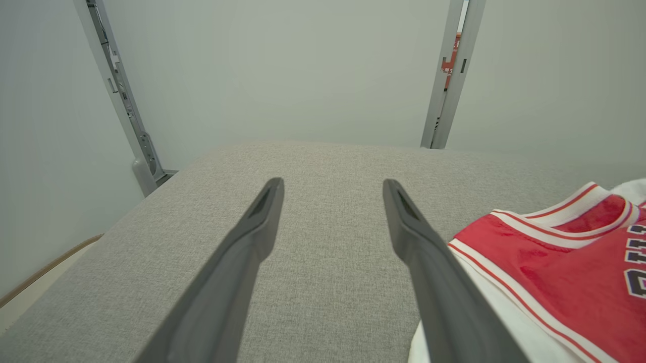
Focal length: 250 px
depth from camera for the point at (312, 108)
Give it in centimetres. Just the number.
75.7

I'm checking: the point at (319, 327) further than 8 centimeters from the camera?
yep

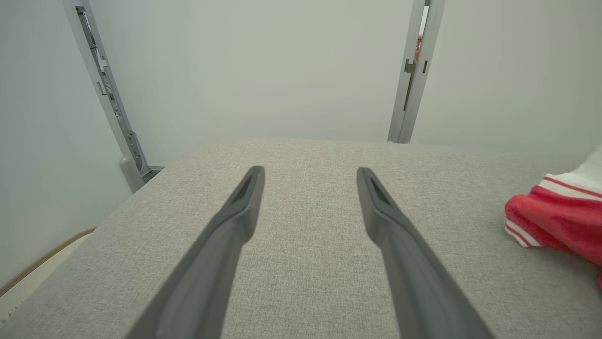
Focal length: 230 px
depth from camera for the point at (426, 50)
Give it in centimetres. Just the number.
63.8

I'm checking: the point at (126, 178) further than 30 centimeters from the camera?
yep

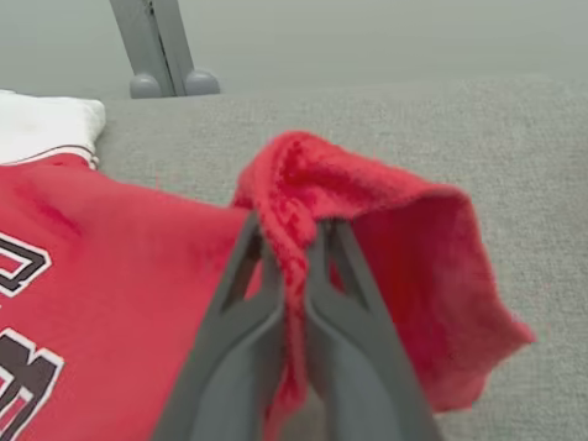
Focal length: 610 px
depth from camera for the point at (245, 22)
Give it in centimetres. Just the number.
66.1

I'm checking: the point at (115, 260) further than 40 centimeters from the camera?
nope

